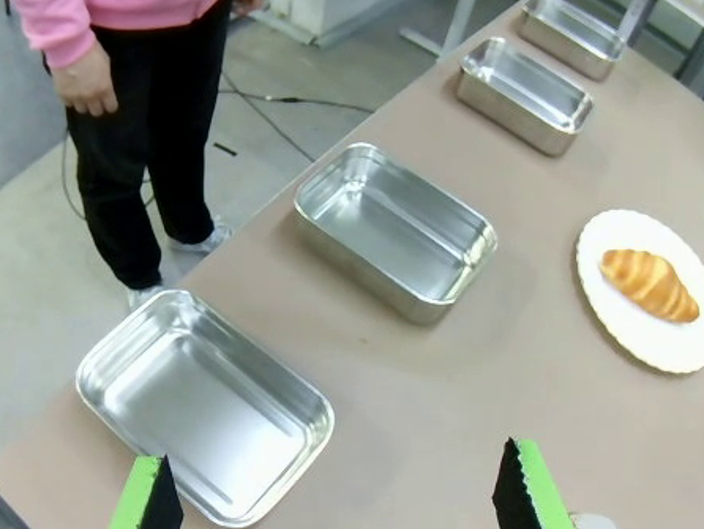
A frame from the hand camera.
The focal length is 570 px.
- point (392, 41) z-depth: 93.5 in.
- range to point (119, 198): 44.6 in.
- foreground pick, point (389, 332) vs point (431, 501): Point (431, 501).
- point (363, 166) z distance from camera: 23.9 in.
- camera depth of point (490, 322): 22.3 in.
